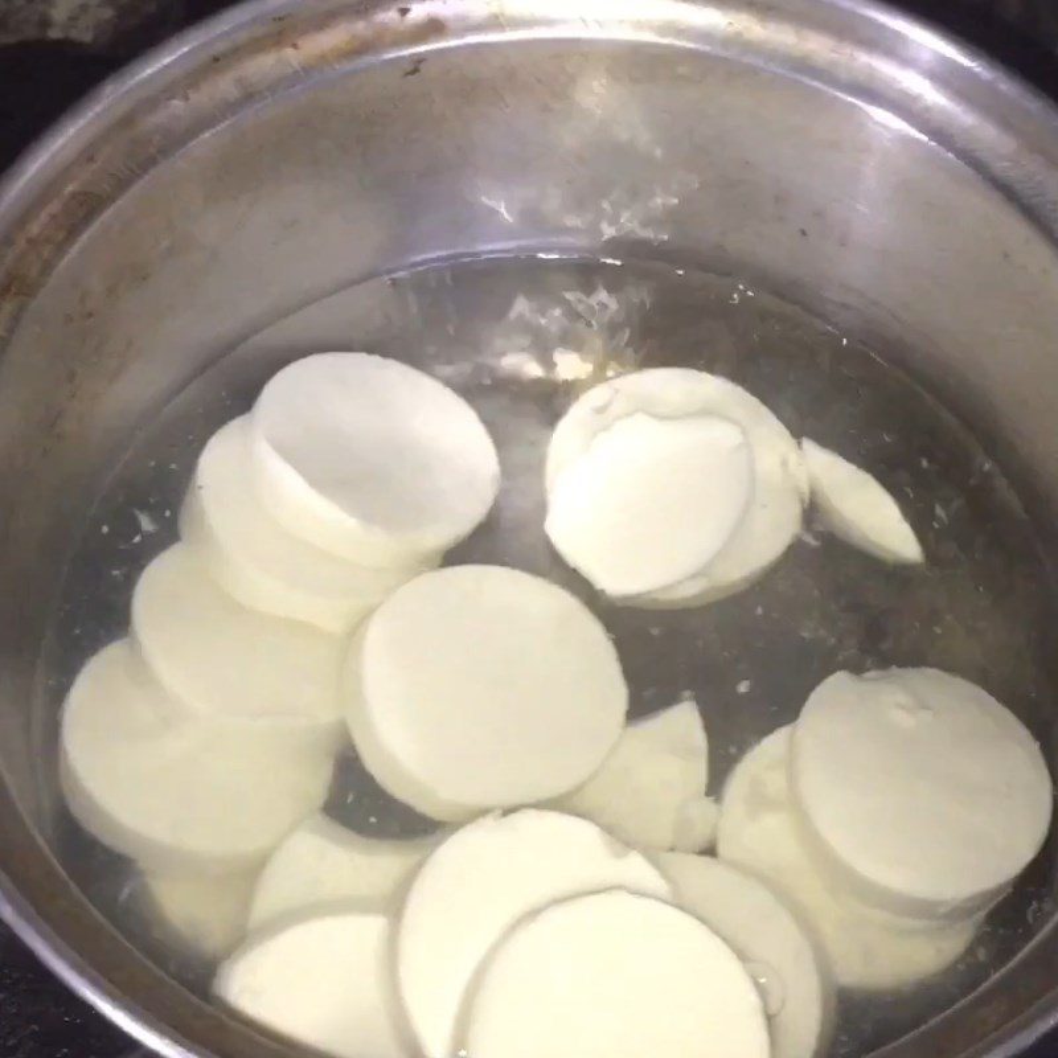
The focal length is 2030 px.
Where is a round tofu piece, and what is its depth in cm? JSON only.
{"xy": [482, 691], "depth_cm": 39.5}
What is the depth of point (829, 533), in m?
0.437
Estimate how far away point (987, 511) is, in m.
0.444
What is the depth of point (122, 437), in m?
0.435
